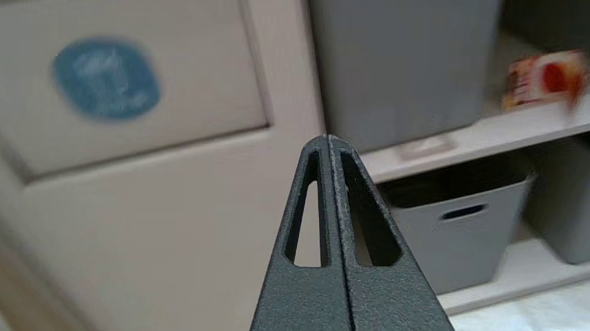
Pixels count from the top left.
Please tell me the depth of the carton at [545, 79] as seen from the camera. Approx. 24.4 inches
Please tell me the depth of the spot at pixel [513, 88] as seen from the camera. Approx. 24.7 inches
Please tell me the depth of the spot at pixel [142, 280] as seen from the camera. Approx. 22.9 inches
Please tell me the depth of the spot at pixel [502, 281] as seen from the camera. Approx. 33.7 inches
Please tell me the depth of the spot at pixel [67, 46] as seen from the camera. Approx. 15.0 inches
